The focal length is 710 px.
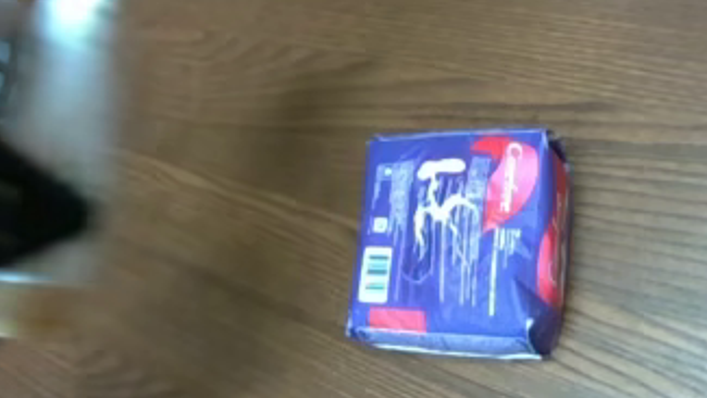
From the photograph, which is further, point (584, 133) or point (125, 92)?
point (125, 92)

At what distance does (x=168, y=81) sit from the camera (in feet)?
2.16

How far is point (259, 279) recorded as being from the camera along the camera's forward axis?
53.9 cm

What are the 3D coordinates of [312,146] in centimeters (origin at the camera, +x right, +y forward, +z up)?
(-3.0, 55.2, 3.9)

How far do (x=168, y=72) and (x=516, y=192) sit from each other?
0.39 m

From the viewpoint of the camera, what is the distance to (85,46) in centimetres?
36.2

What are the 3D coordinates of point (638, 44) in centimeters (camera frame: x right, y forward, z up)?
(18.2, 43.9, 9.8)

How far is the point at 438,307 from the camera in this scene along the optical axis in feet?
1.29

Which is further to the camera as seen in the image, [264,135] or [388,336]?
[264,135]

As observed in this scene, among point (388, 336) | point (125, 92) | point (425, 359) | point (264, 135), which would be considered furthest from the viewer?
point (125, 92)

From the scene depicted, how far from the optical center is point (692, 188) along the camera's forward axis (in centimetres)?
39.5

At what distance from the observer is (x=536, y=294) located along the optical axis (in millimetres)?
372

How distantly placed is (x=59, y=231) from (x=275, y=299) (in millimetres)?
202

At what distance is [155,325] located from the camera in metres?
0.58

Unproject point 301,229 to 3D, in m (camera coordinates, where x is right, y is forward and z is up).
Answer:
(-0.037, 0.533, -0.024)

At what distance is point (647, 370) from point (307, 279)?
0.24 m

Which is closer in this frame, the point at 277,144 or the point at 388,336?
the point at 388,336

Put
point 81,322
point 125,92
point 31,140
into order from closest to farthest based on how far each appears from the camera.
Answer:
point 31,140 → point 81,322 → point 125,92

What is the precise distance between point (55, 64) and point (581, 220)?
0.981ft

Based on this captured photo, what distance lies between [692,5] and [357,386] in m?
0.33

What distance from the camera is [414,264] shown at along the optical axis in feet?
1.34

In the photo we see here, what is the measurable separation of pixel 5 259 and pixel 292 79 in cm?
31.0

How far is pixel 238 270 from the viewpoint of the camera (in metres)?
0.55
